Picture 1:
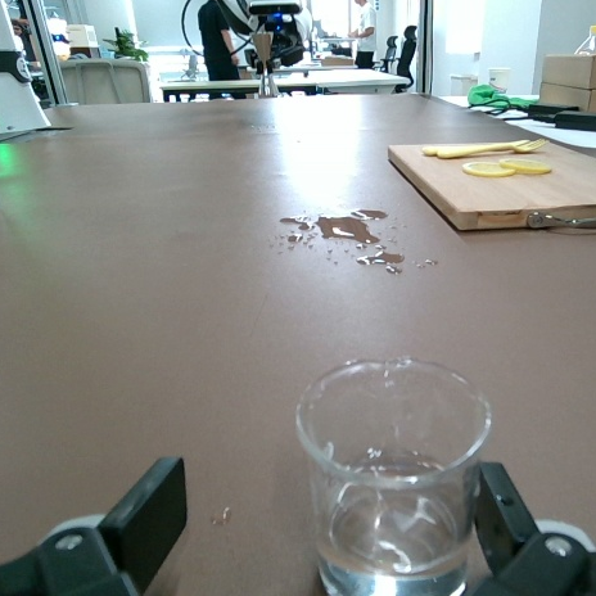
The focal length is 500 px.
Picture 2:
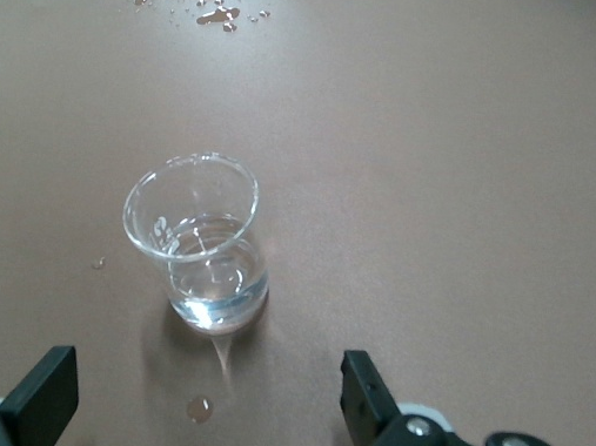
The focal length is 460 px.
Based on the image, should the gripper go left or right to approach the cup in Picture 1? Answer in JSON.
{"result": "right"}
